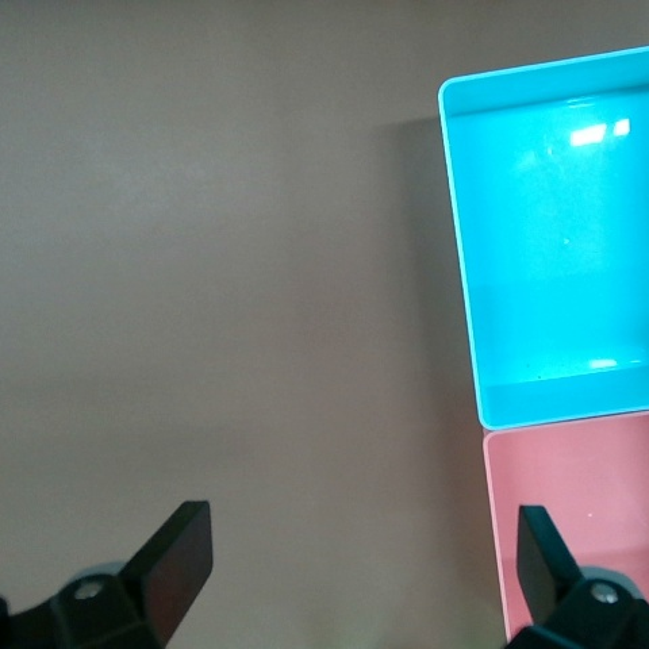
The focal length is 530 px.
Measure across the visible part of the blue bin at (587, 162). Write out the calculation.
Real span ≈ 31.0 cm
Edges: (578, 58), (623, 411)
Apparent span = √((623 - 578)² + (411 - 58)²) = 356 px
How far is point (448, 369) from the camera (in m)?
0.572
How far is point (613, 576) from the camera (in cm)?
60.2
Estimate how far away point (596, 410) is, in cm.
48.0
